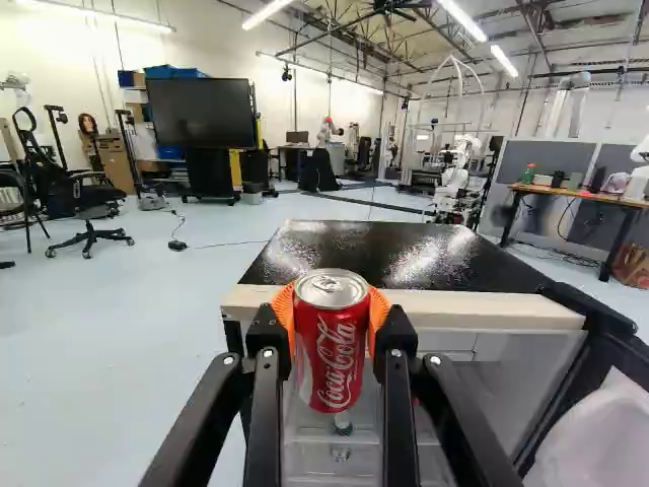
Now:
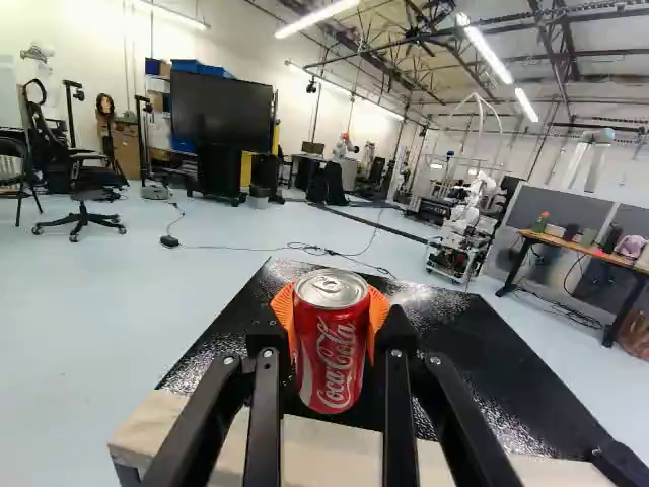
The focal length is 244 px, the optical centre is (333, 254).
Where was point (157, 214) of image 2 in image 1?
[159, 222]
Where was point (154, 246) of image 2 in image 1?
[163, 251]
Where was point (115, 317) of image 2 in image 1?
[144, 315]
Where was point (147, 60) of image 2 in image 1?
[119, 73]
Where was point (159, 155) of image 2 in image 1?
[148, 167]
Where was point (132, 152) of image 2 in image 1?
[121, 167]
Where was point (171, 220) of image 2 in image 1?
[174, 226]
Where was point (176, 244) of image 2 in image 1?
[184, 247]
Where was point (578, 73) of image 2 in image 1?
[552, 21]
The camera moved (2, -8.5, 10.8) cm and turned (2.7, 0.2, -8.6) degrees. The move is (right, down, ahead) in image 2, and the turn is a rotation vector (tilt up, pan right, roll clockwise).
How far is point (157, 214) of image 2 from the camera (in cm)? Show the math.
In image 1: (159, 222)
Lens distortion: small
With the camera's turn undone = (159, 222) rotated by (-2.7, -0.2, 8.6) degrees = (165, 208)
Shift in x = 165 − 157 = 8 px, too small to triangulate
Depth ≈ 312.9 cm
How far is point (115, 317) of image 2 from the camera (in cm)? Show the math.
In image 1: (144, 315)
Lens distortion: small
With the camera's turn undone = (144, 315) rotated by (-2.7, -0.2, 8.6) degrees = (133, 298)
Shift in y = 298 − 317 = -19 px
Pixels from centre = 298 − 254 = 44 px
Depth = (focal length × move down − pixels from centre × move ahead) / shift = (244 × (-8.5) − 44 × 10.8) / (-19) = (-2074 − 475.2) / (-19) = -2549.2 / (-19) = 134.2 cm
